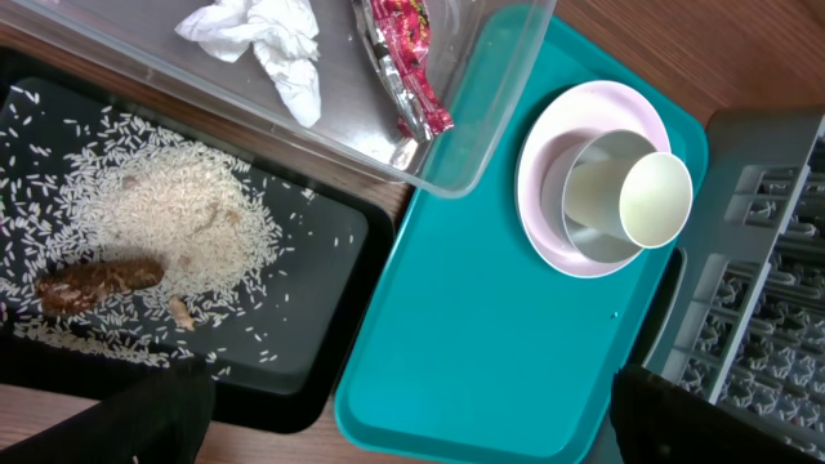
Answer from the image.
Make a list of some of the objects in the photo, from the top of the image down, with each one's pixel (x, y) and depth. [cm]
- red snack wrapper: [404, 25], 30.2 cm
- crumpled white tissue: [281, 34], 24.9 cm
- clear plastic bin: [138, 40], 27.3 cm
- pink bowl: [583, 112], 39.2 cm
- white rice pile: [142, 188], 28.5 cm
- white paper cup: [629, 191], 31.7 cm
- brown food piece: [72, 290], 26.5 cm
- brown food piece: [178, 309], 30.6 cm
- gray dish rack: [741, 330], 38.1 cm
- teal plastic tray: [469, 347], 40.1 cm
- black baking tray: [279, 402], 34.1 cm

